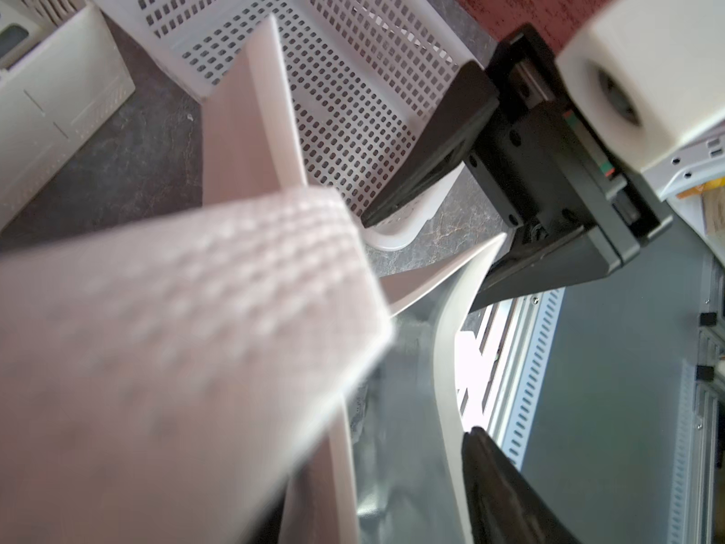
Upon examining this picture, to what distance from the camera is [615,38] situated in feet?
0.200

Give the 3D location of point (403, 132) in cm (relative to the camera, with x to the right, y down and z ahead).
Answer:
(5.8, -18.3, 42.6)

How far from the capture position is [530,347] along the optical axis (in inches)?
17.72

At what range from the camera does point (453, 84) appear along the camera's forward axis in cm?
12.9

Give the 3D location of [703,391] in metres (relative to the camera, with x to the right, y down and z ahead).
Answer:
(0.681, 0.223, 0.579)

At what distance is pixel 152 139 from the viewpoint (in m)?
0.322

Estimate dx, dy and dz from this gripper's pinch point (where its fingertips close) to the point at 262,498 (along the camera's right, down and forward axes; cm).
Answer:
(-2.0, -1.7, -4.8)

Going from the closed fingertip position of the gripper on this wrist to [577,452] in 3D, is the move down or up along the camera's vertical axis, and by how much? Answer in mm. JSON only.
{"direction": "down", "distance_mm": 205}

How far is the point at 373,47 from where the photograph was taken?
39.3 cm

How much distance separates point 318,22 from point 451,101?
370mm

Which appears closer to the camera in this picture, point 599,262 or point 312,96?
point 599,262

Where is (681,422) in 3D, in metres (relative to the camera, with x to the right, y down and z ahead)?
(0.592, 0.261, 0.540)

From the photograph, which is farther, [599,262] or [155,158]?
[155,158]

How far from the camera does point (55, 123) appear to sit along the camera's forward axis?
263 mm

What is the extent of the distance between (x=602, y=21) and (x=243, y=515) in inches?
4.24

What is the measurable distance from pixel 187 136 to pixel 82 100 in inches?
3.24

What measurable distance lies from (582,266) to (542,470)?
428mm

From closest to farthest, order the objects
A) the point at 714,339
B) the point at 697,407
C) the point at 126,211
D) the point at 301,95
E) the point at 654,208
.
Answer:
the point at 654,208, the point at 126,211, the point at 301,95, the point at 697,407, the point at 714,339

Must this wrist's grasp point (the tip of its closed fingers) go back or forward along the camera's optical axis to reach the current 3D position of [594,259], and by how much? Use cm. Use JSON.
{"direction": "forward", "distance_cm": 2.6}

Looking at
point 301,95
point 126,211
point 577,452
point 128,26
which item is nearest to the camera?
point 128,26

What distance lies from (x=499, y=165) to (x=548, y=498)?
0.470m

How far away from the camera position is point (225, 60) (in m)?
0.359

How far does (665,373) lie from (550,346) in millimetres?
297

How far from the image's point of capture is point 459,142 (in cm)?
13.9

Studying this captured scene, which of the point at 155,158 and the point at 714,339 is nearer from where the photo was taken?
the point at 155,158

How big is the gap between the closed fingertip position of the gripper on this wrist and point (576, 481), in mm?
520

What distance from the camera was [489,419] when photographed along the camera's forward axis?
40.5cm
